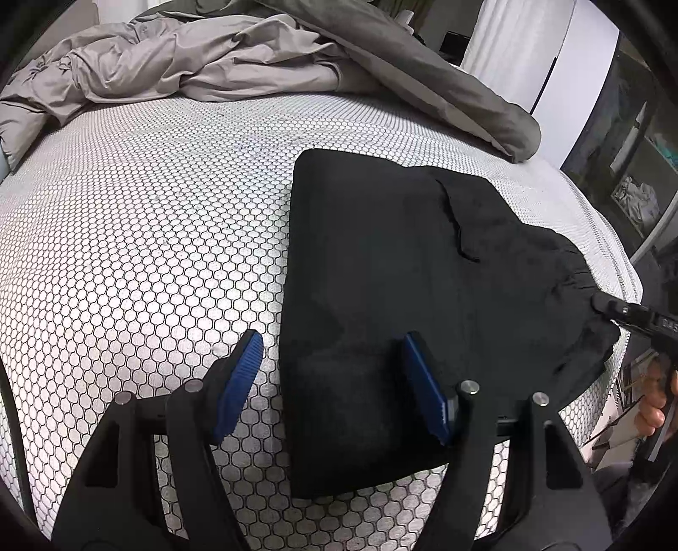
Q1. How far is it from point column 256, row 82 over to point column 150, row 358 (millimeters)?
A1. Roughly 575 mm

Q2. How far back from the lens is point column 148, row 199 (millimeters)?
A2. Roughly 220 mm

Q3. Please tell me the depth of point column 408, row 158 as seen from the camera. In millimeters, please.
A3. Roughly 402 mm

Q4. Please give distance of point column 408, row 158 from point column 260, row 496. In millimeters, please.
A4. Roughly 472 mm

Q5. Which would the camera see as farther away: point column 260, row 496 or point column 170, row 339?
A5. Point column 170, row 339

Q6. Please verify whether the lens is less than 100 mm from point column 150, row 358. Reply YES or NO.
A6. NO

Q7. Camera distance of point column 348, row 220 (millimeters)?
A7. Roughly 170 mm

